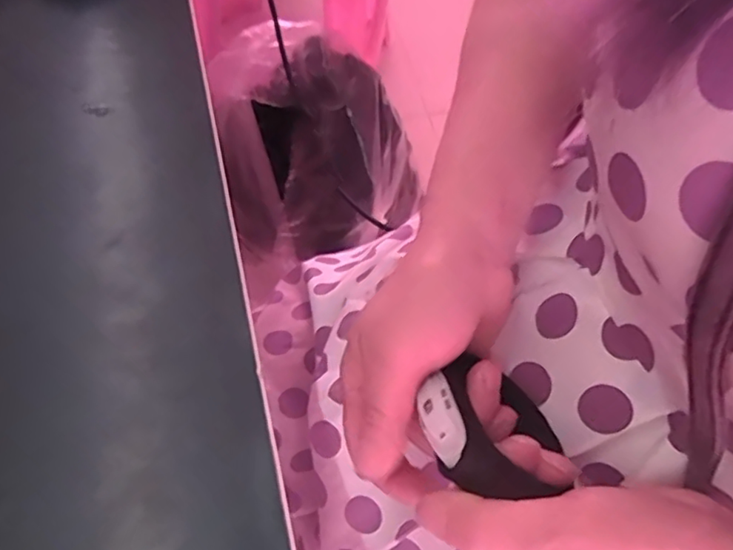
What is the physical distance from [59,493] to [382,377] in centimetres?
35.2

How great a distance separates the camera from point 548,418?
275mm

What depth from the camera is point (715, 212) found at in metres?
0.17

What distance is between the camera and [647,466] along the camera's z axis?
257mm

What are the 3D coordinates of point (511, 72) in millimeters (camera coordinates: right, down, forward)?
(66, -94, 286)

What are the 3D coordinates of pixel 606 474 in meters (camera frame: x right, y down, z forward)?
(0.102, 0.086, 0.263)

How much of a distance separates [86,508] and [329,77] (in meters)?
0.80

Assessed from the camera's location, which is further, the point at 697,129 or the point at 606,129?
the point at 606,129

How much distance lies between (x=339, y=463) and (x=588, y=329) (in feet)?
0.50

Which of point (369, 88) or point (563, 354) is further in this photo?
point (369, 88)

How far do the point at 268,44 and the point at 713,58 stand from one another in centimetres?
93.9

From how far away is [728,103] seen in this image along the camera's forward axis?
16.1 centimetres

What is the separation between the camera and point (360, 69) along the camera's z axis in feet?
3.35

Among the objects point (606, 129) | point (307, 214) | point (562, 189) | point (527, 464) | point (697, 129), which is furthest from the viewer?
point (307, 214)

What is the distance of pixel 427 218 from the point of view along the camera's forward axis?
0.860 ft

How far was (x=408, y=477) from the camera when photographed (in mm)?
235

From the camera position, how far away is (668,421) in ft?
0.84

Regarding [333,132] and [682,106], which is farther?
[333,132]

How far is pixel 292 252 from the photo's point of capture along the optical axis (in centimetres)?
93.0

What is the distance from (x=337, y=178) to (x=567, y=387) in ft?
2.48

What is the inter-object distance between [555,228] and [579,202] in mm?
17

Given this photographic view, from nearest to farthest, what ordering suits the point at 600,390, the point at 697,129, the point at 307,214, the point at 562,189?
the point at 697,129 → the point at 600,390 → the point at 562,189 → the point at 307,214

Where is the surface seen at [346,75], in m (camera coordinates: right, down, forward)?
(-0.037, -0.341, 1.020)
